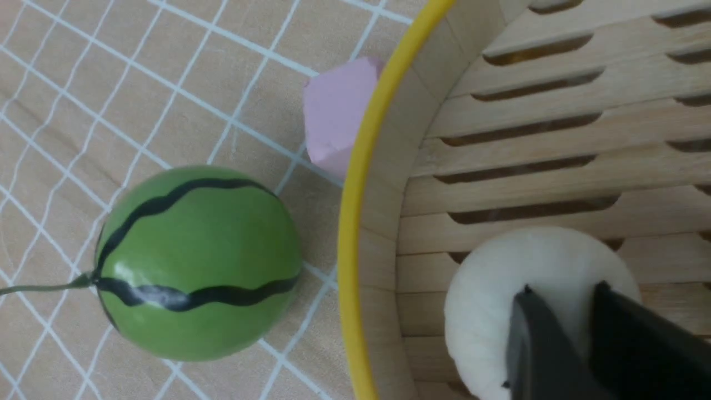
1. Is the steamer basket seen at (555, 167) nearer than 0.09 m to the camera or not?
No
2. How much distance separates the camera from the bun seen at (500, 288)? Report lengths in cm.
12
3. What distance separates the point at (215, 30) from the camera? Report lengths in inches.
11
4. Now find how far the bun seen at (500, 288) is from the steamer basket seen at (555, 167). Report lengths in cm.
7
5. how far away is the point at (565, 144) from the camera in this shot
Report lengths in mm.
172
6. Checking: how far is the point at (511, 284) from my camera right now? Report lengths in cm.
12
